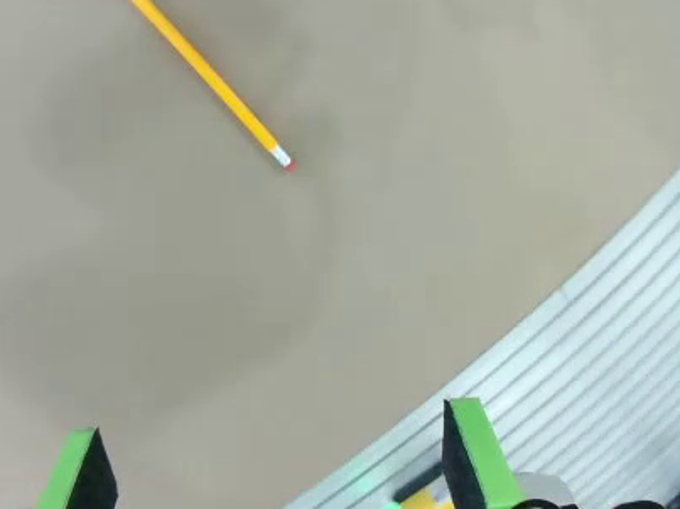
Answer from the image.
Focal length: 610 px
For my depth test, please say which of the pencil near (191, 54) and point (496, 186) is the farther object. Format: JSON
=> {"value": "point (496, 186)"}
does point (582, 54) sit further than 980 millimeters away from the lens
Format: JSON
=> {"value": false}
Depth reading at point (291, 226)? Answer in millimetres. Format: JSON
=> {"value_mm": 398}
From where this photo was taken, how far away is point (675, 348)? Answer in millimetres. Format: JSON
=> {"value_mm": 700}
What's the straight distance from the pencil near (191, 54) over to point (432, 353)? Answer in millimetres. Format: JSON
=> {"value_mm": 273}
